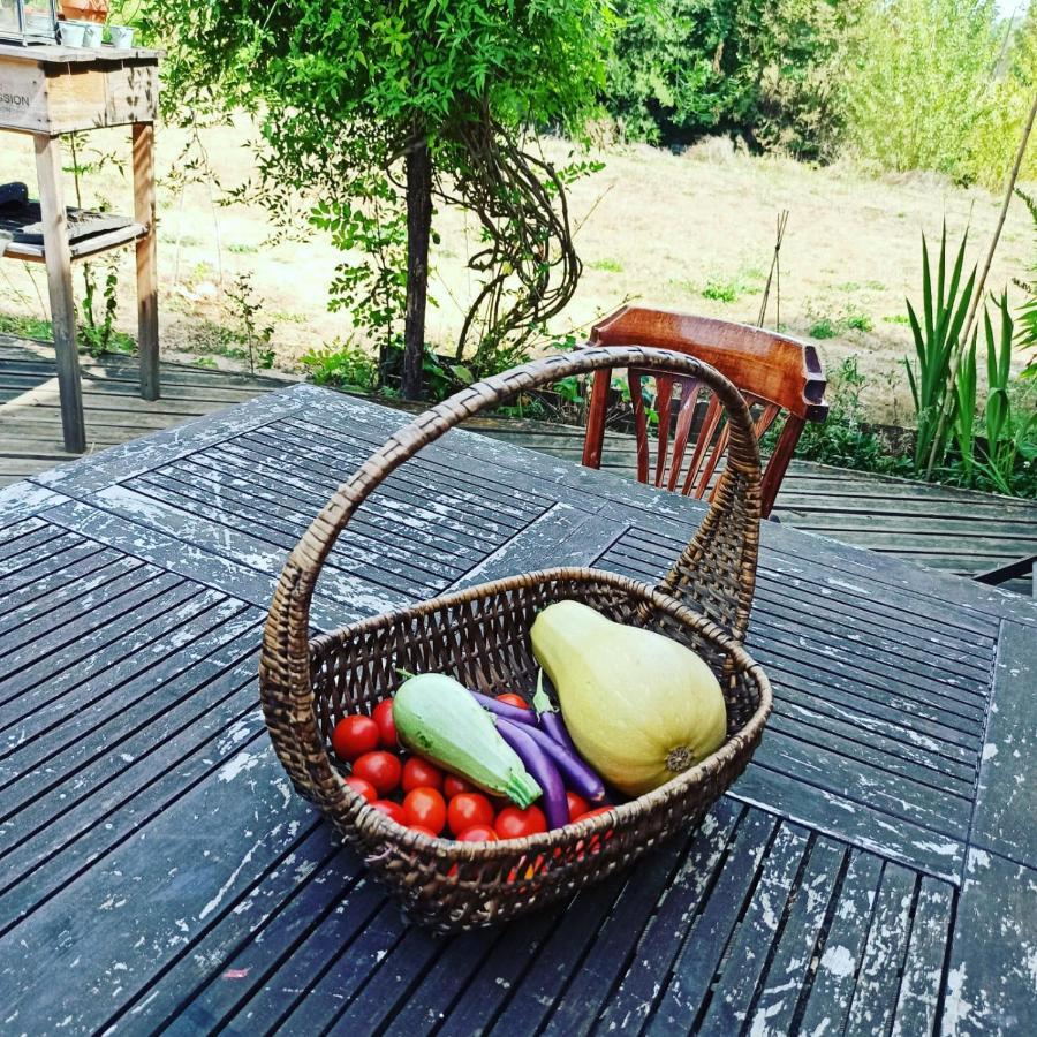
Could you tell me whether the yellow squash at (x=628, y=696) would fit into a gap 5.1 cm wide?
nope
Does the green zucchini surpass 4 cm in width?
yep
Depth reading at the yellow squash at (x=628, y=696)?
126 cm
